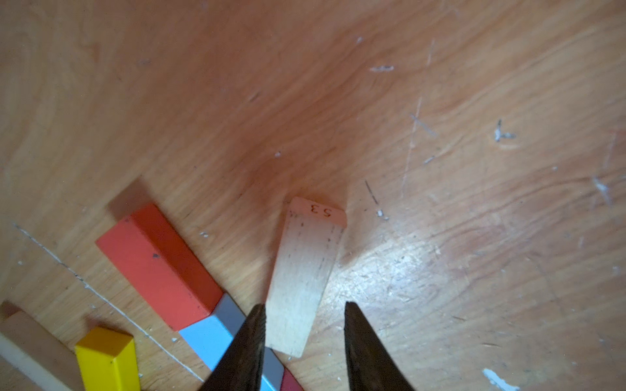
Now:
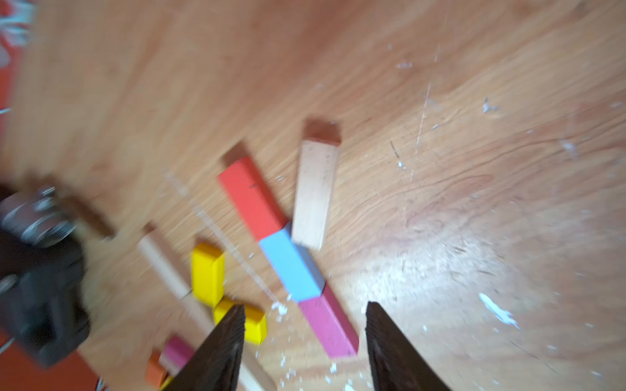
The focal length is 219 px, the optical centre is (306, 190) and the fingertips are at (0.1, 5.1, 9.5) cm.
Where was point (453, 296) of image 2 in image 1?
[450, 374]
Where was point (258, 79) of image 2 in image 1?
[152, 84]
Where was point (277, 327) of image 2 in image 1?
out of view
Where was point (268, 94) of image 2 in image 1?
[171, 109]
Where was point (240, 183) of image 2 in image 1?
[135, 252]
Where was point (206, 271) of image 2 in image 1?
[102, 371]
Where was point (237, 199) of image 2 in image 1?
[131, 276]
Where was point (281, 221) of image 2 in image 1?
[209, 303]
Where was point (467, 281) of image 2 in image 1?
[468, 356]
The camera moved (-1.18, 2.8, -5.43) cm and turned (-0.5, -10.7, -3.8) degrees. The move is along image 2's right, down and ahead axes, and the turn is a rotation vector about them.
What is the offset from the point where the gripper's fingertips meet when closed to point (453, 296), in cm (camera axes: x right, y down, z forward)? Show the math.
In image 1: (450, 374)
Lens distortion: small
With the camera's turn undone = (450, 374) rotated by (0.5, 10.7, 3.8) degrees = (501, 411)
Parallax in y = 411 - 296 = 115 px
Pixels from centre = 411 - 190 = 221 px
Depth = (focal length × move down - pixels from centre × move ahead) / parallax = (219 × 2.8 - 221 × (-5.43)) / 115 = (613.2 - (-1200.03)) / 115 = 1813.23 / 115 = 15.8 cm
Right of the camera ≈ 10.6 cm
Down from the camera ≈ 7.1 cm
From the fingertips = (right, down, depth) - fingertips = (10.6, 7.1, 15.8) - (0.1, 5.1, 9.5) = (10.5, 2.0, 6.3) cm
If I closed now, would that point be between the fingertips? no
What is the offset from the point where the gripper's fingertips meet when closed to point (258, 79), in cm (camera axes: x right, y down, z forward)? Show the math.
In image 1: (152, 84)
Lens distortion: small
With the camera's turn undone = (152, 84) rotated by (0.5, 10.7, 3.8) degrees = (212, 85)
Parallax in x = 212 - 258 = -46 px
Pixels from centre = 212 - 306 = -94 px
Depth = (focal length × move right - pixels from centre × move ahead) / parallax = (219 × (-1.18) - (-94) × (-5.43)) / (-46) = (-258.42 - 510.42) / (-46) = -768.84 / (-46) = 16.7 cm
Right of the camera ≈ -3.6 cm
Down from the camera ≈ -7.9 cm
From the fingertips = (right, down, depth) - fingertips = (-3.6, -7.9, 16.7) - (0.1, 5.1, 9.5) = (-3.7, -13.0, 7.2) cm
If I closed now, would that point be between the fingertips? no
